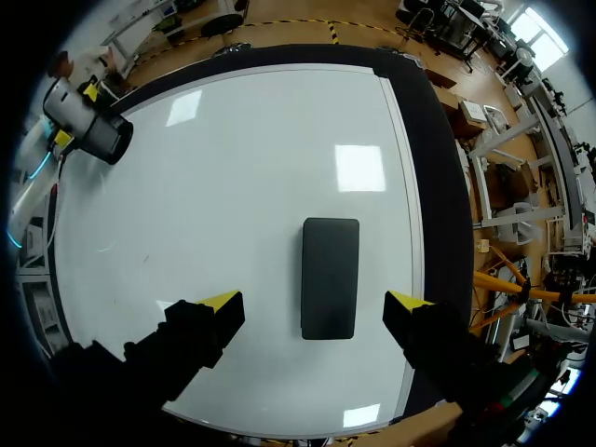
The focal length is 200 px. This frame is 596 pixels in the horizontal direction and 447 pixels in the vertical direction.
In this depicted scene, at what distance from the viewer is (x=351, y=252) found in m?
0.16

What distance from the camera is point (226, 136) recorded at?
0.674ft

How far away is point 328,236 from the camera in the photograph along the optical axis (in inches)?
6.36

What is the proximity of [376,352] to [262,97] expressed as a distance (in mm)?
352

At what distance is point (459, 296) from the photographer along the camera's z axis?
0.20m

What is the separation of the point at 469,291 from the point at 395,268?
150 mm

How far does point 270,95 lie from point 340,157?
12.8cm

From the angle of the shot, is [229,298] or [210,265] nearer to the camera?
[229,298]

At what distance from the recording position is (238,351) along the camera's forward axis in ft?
0.60

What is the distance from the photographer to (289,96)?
0.21 meters

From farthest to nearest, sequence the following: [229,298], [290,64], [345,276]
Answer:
[290,64], [345,276], [229,298]

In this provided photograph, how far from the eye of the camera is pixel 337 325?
0.500 ft

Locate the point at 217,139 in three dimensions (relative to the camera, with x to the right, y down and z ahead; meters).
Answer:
(-0.112, -0.103, 0.205)

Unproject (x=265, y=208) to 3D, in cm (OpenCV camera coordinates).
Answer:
(-4.5, -1.6, 19.9)

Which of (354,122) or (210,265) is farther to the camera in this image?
(354,122)

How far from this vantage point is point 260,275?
7.58 inches

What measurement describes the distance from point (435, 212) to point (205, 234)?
27.2cm
